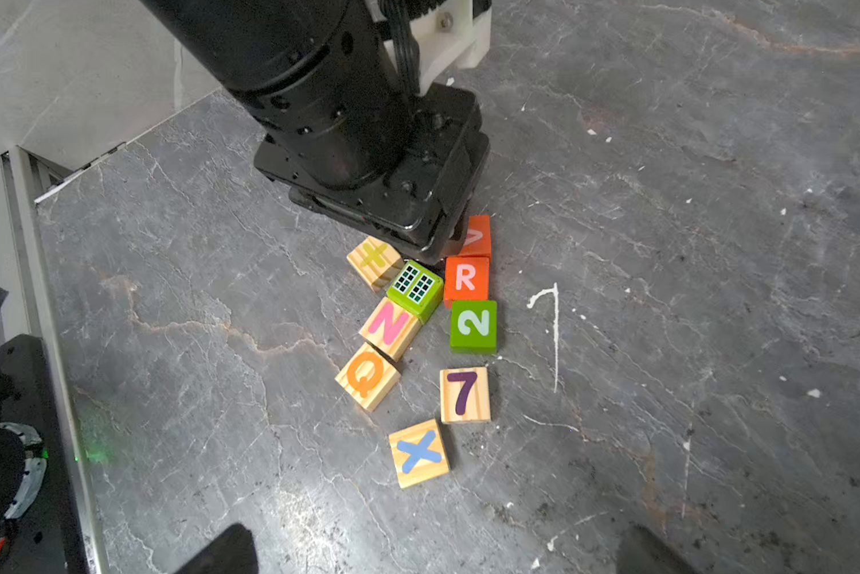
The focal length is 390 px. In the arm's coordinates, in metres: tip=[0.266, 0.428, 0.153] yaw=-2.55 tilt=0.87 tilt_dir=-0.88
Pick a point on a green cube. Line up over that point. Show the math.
Green cube: at (472, 313)
Where the gripper would land: (471, 517)
Error right in the picture ≈ 0.002 m
Error up in the picture ≈ 0.111 m
Picture right, in the arm's axes = (cos(yaw), sin(yaw)) = (cos(-2.55), sin(-2.55)) = (-0.830, -0.558)
Picture up, in the arm's axes = (-sin(yaw), cos(yaw)) = (0.558, -0.830)
Move = error right × picture right + error up × picture up = 0.002 × (-0.830, -0.558) + 0.111 × (0.558, -0.830) = (0.060, -0.093) m
Goal = tip + move = (0.266, 0.428) + (0.060, -0.093) = (0.326, 0.335) m
Length of the move = √(0.060² + (-0.093)²) = 0.111 m
Lined up before moving (within 0.02 m)? 0.111 ≥ 0.02, so no
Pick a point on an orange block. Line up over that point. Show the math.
Orange block: at (468, 270)
Where the gripper would land: (471, 517)
Error right in the picture ≈ 0.001 m
Error up in the picture ≈ 0.140 m
Picture right, in the arm's axes = (cos(yaw), sin(yaw)) = (cos(-2.55), sin(-2.55)) = (-0.830, -0.558)
Picture up, in the arm's axes = (-sin(yaw), cos(yaw)) = (0.558, -0.830)
Move = error right × picture right + error up × picture up = 0.001 × (-0.830, -0.558) + 0.140 × (0.558, -0.830) = (0.077, -0.117) m
Goal = tip + move = (0.266, 0.428) + (0.077, -0.117) = (0.343, 0.311) m
Length of the move = √(0.077² + (-0.117)²) = 0.140 m
Lined up before moving (within 0.02 m)? 0.140 ≥ 0.02, so no
